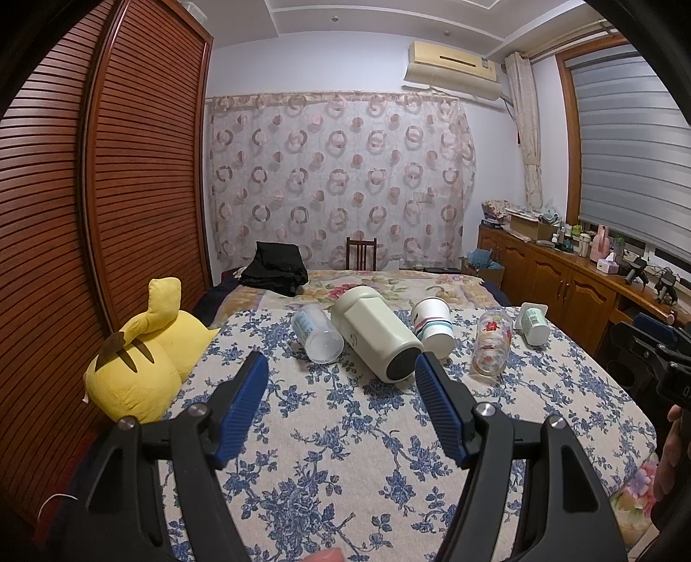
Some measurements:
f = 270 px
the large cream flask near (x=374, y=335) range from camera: 0.32 metres
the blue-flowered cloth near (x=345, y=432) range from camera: 0.25 metres
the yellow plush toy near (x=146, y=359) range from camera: 0.47 metres
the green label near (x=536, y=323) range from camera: 0.37 metres
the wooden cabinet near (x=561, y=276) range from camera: 1.17 metres
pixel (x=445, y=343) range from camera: 0.35 metres
